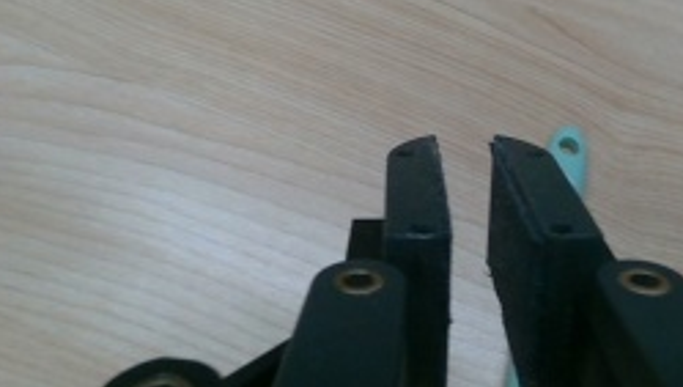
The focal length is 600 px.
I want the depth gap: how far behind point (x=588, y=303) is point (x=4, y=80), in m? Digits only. 0.161
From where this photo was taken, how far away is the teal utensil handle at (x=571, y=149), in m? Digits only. 0.206
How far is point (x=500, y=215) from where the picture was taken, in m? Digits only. 0.091
